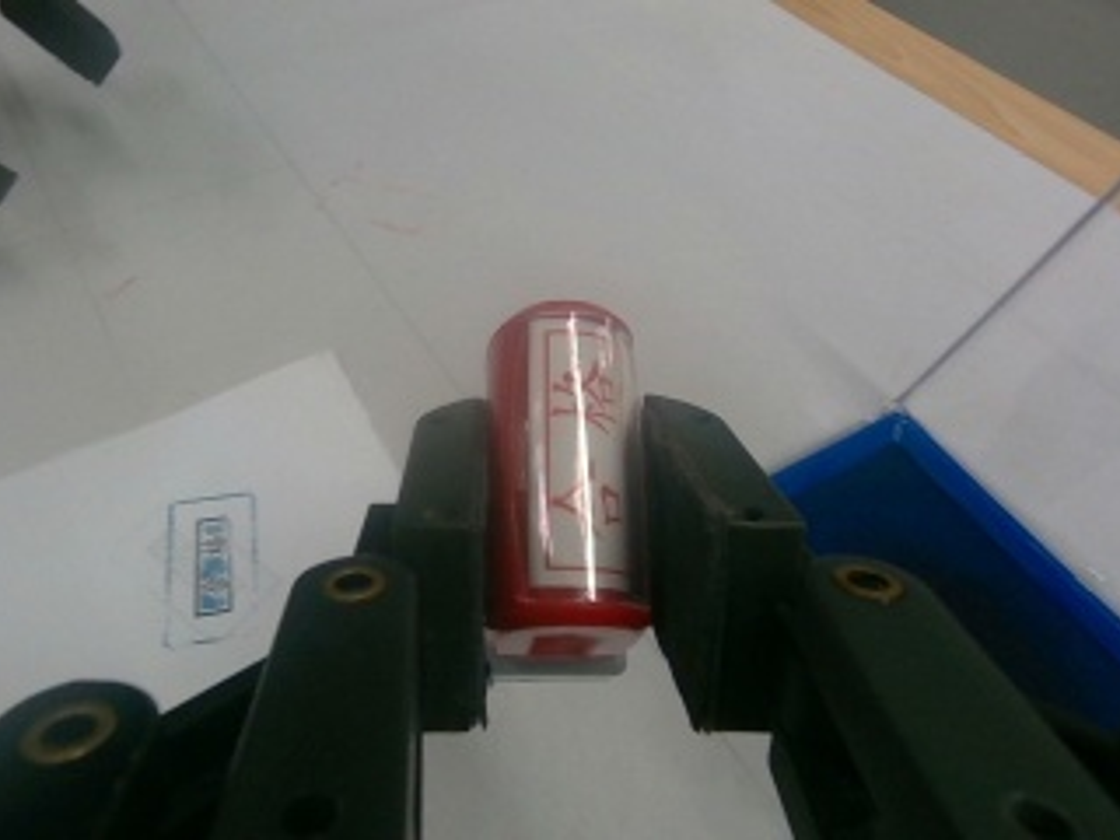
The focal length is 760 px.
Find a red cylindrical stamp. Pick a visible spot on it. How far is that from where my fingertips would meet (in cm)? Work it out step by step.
Where the fingertips would meet: at (555, 463), depth: about 11.2 cm
Red cylindrical stamp: at (565, 586), depth: about 8.5 cm
Ahead = object depth - fingertip depth = 8.5 - 11.2 = -2.7 cm
Right of the fingertips: about -0.1 cm
Down from the fingertips: about 1.2 cm
Straight-line distance = sqrt(ahead^2 + right^2 + down^2) = sqrt((-2.7)^2 + (-0.1)^2 + 1.2^2) = 3.0 cm
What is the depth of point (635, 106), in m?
0.357
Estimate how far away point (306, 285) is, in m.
0.276
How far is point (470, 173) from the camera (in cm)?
32.0
